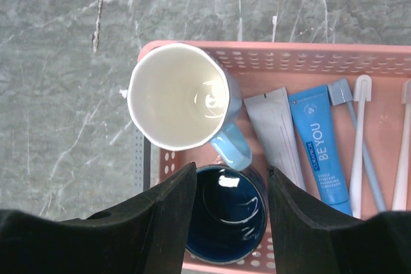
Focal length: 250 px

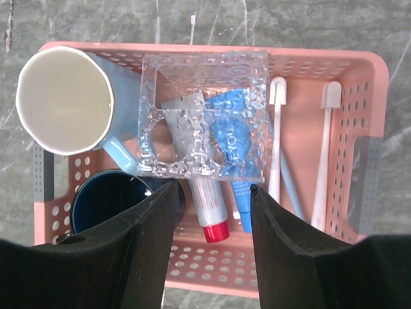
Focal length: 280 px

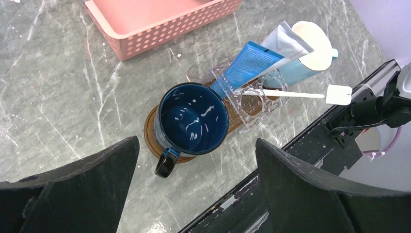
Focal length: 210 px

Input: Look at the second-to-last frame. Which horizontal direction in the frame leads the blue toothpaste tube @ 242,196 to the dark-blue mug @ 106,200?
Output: left
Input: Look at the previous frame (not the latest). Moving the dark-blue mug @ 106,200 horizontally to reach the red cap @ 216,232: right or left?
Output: right
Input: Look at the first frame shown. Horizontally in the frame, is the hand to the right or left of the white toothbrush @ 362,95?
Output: left
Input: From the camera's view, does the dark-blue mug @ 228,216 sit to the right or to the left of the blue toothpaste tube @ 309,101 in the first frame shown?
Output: left
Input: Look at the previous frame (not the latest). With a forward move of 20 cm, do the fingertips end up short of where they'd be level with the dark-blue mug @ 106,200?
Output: no
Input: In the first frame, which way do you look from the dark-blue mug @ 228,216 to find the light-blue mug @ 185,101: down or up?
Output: up
